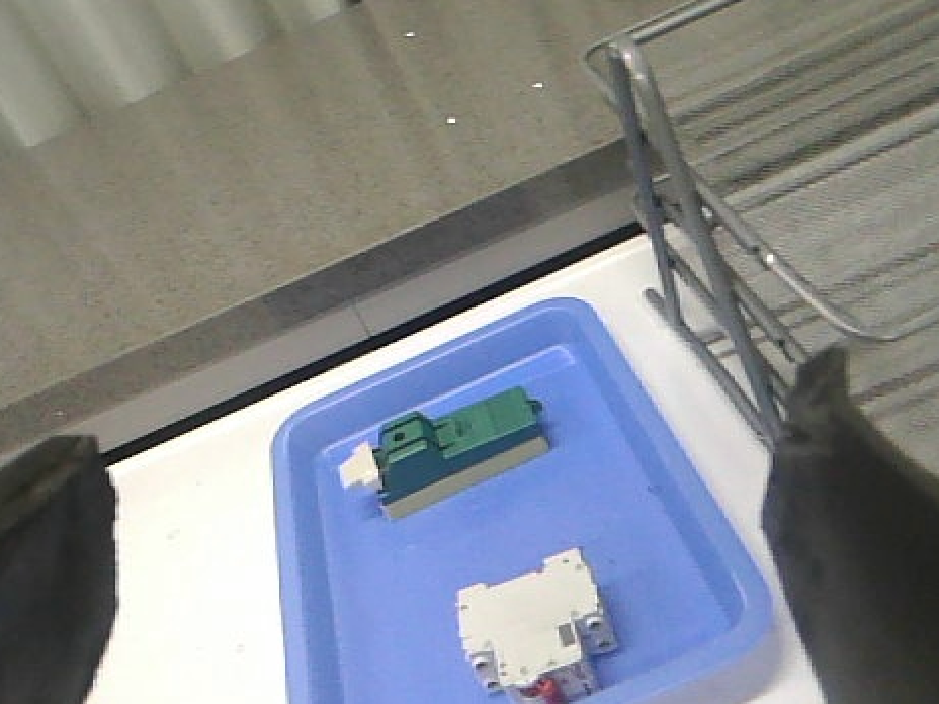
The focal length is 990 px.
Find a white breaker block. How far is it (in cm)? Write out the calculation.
Pixel: (537, 624)
Endpoints: (472, 663), (607, 613)
Size in pixels = sqrt((607 - 472)^2 + (663 - 613)^2) = 144 px
Actual size ≈ 7.2 cm
Depth = focal length * actual size / size in pixels = 990 * 7.2 / 144 = 49.5 cm
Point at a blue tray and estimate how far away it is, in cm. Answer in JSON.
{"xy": [322, 632], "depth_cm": 57.7}
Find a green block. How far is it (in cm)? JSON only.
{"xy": [460, 448], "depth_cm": 63.0}
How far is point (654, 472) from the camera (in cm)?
58.2
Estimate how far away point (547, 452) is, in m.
0.641
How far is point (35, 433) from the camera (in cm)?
77.7
